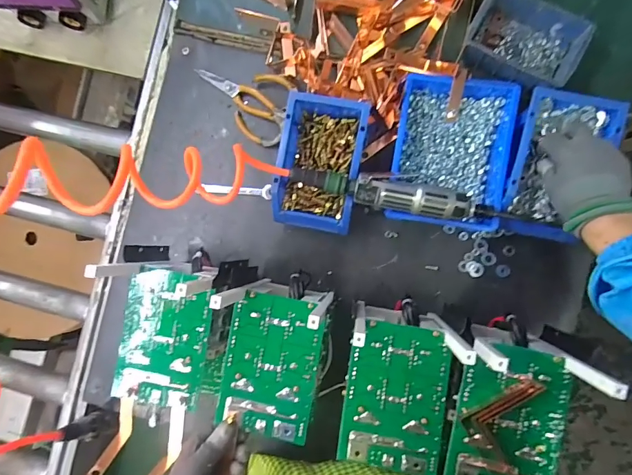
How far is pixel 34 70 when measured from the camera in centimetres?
126.4

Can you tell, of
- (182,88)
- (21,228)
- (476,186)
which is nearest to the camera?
(476,186)

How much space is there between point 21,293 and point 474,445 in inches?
29.25

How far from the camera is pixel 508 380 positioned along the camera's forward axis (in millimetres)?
420

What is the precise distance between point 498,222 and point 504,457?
0.27 m

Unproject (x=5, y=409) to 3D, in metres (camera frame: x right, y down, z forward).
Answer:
(-0.721, 0.398, 0.893)

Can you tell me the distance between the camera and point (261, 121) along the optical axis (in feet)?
1.96

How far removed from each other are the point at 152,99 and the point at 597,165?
63.4 cm

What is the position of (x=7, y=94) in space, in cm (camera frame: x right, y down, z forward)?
(-105.5, -49.0, 131.8)

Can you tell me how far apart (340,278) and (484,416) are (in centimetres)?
25.9

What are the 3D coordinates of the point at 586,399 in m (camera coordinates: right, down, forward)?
(0.834, 0.500, 1.189)

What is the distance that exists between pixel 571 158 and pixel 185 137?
1.756ft

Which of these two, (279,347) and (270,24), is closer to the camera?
(279,347)

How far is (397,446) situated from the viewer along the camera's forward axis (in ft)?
1.44

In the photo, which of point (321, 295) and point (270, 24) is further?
point (270, 24)

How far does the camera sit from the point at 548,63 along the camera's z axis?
1.759 feet

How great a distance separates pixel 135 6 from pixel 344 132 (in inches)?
16.37

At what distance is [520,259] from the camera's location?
1.797ft

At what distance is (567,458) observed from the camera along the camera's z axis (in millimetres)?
1211

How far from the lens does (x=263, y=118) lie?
59.5cm

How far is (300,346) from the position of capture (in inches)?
17.94

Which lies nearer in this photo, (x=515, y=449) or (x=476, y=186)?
(x=515, y=449)

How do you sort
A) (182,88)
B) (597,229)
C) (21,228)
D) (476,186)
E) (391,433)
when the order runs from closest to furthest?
(597,229), (391,433), (476,186), (182,88), (21,228)
